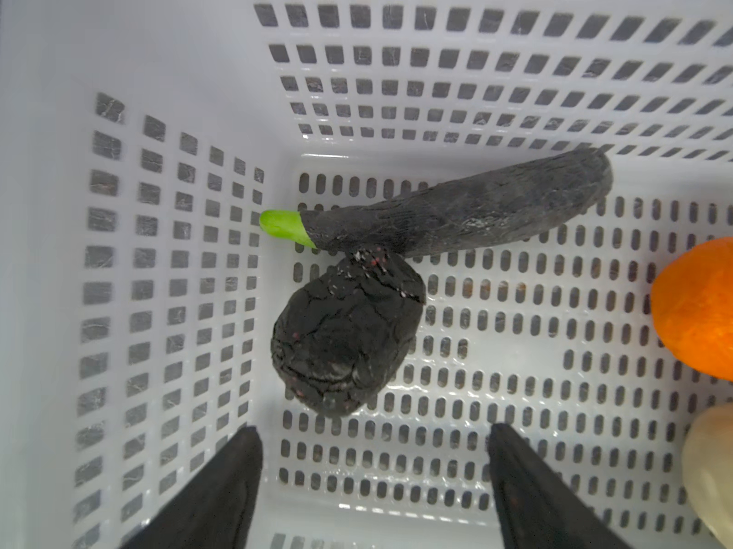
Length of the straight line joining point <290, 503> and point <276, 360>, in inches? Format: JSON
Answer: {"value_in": 4.4}
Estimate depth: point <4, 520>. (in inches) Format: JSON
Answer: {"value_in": 3.3}
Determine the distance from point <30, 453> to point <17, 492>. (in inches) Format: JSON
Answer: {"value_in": 0.4}
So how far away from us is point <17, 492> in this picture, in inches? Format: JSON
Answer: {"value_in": 3.3}
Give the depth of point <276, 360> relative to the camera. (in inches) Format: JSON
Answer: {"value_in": 5.0}
